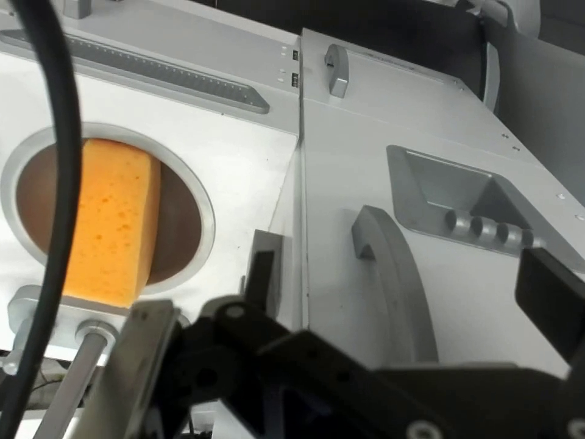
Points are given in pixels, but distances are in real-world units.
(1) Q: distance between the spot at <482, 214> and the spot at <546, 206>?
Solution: Roughly 5.0 cm.
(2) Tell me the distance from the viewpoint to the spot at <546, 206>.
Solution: Roughly 35.4 cm.
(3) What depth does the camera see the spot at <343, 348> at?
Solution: Roughly 17.7 cm.
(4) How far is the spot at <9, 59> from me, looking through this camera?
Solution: Roughly 30.2 cm.
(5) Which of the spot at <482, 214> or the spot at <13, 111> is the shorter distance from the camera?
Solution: The spot at <13, 111>.
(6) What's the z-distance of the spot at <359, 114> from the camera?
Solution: Roughly 41.3 cm.
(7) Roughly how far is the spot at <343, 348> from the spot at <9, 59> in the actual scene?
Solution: Roughly 28.6 cm.
